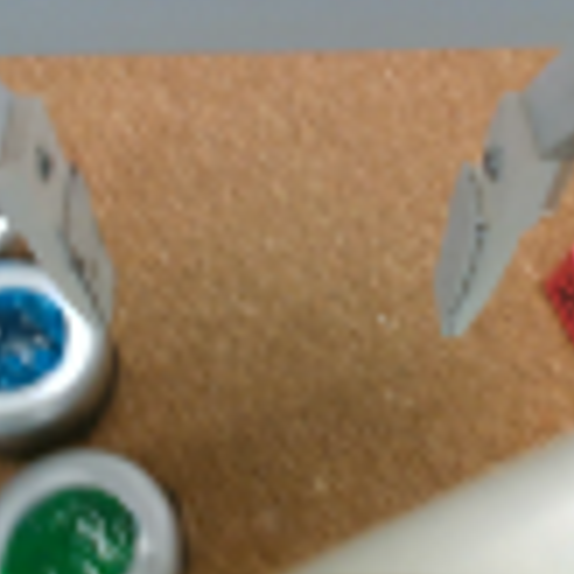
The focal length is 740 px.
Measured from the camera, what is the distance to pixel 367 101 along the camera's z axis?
37.4 centimetres

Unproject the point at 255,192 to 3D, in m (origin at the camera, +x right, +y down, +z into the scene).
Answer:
(-0.015, -0.045, 0.347)

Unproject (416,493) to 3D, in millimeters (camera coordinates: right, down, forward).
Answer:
(51, 82, 291)

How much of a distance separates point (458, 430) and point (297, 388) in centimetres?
6.8

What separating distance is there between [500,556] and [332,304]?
12.0cm

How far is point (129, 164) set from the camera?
350mm

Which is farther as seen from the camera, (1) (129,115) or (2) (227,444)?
(1) (129,115)

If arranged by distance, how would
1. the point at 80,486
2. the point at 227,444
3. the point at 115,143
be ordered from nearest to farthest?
1. the point at 80,486
2. the point at 227,444
3. the point at 115,143

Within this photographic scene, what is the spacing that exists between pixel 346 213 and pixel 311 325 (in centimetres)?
6.0

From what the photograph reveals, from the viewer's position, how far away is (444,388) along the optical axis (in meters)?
0.31

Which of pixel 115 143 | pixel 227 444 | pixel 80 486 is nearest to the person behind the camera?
pixel 80 486

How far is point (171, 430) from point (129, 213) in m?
0.10

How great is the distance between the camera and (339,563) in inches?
10.72

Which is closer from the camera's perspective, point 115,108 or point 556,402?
point 556,402

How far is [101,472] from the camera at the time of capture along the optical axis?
251mm

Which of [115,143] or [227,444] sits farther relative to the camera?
[115,143]

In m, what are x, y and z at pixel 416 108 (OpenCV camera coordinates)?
(0.066, -0.091, 0.374)

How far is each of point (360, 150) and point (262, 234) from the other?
0.224 feet

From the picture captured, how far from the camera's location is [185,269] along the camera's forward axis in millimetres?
328

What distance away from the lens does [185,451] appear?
29.3 centimetres

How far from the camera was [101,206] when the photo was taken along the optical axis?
33.9 centimetres

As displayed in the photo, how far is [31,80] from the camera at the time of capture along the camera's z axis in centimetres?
36.8

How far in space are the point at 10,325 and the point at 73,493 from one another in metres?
0.06
